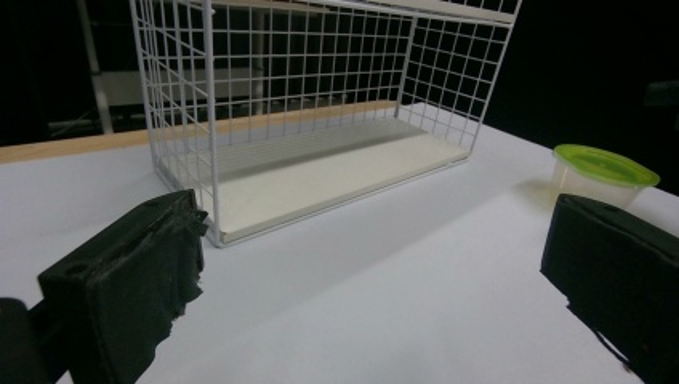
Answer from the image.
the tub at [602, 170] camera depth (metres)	0.405
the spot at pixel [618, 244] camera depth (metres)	0.071
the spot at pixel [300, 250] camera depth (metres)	0.298
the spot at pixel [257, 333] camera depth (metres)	0.222
